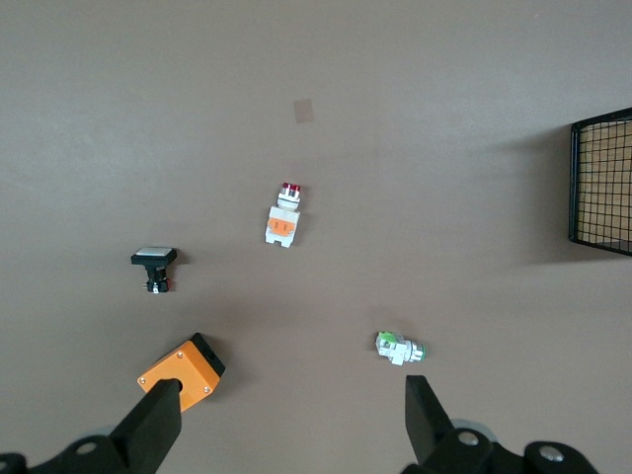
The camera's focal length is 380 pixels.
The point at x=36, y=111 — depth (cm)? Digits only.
51.1
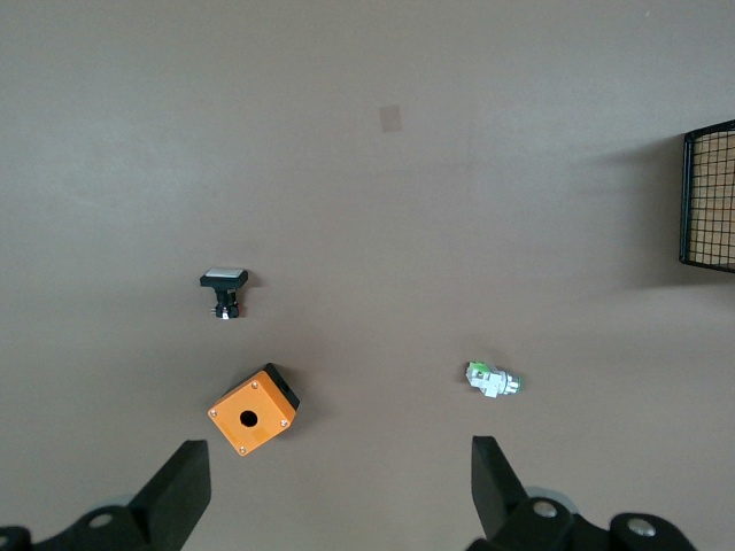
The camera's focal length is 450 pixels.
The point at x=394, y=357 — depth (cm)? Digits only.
58.1
